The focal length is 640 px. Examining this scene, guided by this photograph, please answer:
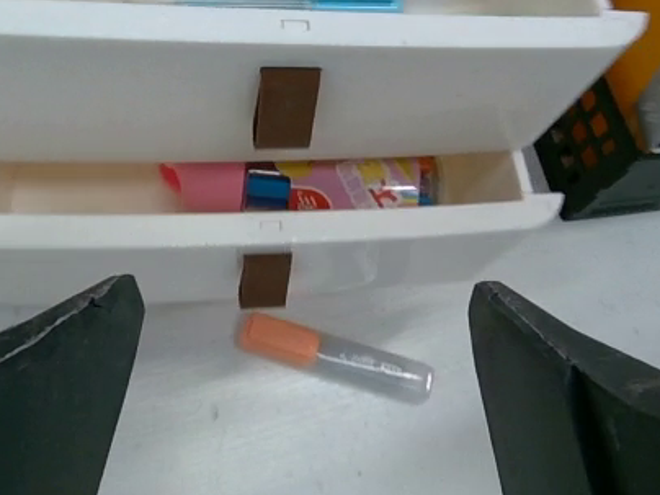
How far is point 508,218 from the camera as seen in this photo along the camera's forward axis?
0.929 ft

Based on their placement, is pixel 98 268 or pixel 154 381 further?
pixel 154 381

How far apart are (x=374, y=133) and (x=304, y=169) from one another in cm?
5.0

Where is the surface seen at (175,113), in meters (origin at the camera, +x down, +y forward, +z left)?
(-0.048, 0.226, 0.055)

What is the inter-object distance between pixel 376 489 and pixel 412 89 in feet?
0.78

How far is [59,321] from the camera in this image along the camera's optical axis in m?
0.11

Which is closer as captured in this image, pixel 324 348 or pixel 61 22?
pixel 61 22

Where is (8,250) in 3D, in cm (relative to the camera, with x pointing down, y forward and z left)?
(0.1, 23.8, 12.0)

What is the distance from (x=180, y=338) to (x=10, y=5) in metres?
0.23

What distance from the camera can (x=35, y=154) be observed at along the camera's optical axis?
24.1 centimetres

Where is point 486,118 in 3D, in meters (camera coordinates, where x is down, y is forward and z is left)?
(-0.053, 0.262, -0.064)

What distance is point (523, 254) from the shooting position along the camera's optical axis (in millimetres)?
452

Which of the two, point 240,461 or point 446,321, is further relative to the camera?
point 446,321

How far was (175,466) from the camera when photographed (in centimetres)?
35.3

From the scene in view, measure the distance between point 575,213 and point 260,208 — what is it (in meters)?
0.26

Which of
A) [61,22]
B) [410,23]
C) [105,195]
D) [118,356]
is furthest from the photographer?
[105,195]

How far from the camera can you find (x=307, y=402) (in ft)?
1.25

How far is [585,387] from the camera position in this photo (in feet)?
0.28

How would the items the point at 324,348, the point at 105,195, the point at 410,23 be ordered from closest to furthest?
the point at 410,23 → the point at 105,195 → the point at 324,348

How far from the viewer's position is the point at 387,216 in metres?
0.27

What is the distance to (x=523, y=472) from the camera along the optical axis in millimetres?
114

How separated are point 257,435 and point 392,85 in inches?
8.89

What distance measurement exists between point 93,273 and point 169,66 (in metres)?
0.10
